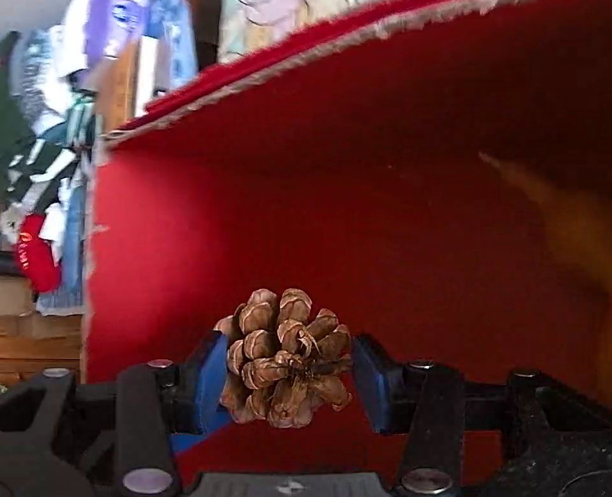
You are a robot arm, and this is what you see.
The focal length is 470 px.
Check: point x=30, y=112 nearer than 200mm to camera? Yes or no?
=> No
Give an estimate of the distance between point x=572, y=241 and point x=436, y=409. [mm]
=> 111mm
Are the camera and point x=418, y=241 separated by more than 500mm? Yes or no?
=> No
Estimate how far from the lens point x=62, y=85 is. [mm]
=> 566mm
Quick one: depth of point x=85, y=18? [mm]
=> 542mm
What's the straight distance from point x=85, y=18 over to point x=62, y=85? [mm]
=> 99mm
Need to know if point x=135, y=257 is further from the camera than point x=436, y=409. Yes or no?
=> Yes
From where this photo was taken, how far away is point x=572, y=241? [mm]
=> 154mm
